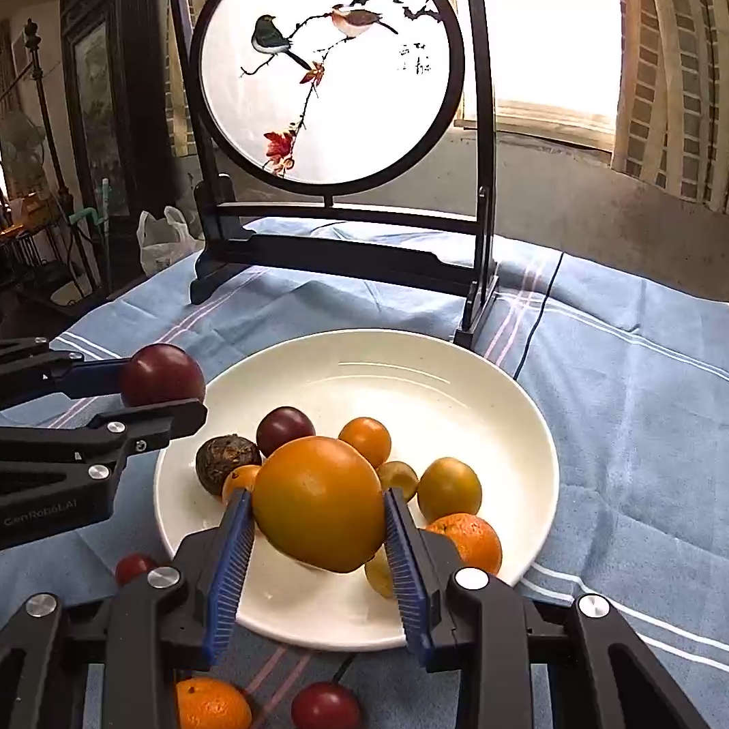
Given a maximum jaw aperture of 5 centimeters, is the large orange fruit at pixel (320, 504) narrow enough to be grasped between the jaws?
a) Yes b) No
a)
To get to the white plate at pixel (452, 372), must the tangerine at pixel (210, 712) move right or left in the picture?
a) left b) right
b)
With respect to the large orange fruit at pixel (320, 504), where is the blue cloth at pixel (658, 439) in depth from the camera: closer or farther?
a) farther b) closer
a)
Where the tangerine at pixel (210, 712) is the reference, is the small red fruit at pixel (324, 712) right or left of it in the photo?
a) left b) right
b)
If the robot picked up the blue cloth at pixel (658, 439), would it need to carry it left or right to reach the tangerine at pixel (210, 712)?
a) right b) left
b)
Would getting the tangerine at pixel (210, 712) to the blue cloth at pixel (658, 439) involve moving it closer to the camera or farther from the camera?
a) farther b) closer
a)
To get to the large orange fruit at pixel (320, 504) in this view, which way must the blue cloth at pixel (658, 439) slide, left or right?
a) left b) right
a)
Against the blue cloth at pixel (658, 439), is the tangerine at pixel (210, 712) down or up in the picture?
a) up b) down
b)
